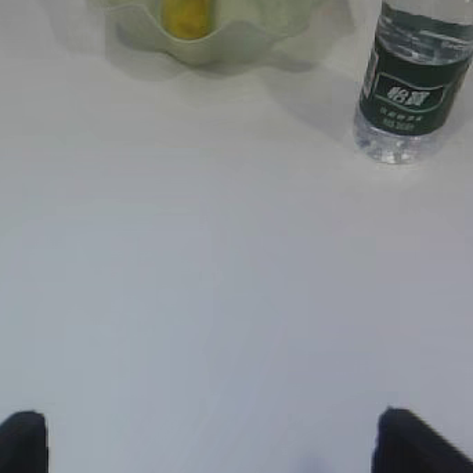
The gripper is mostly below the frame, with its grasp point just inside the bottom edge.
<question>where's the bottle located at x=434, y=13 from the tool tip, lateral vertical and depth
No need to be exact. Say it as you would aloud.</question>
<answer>Right by twelve centimetres, up by seven centimetres, forward by thirty centimetres</answer>
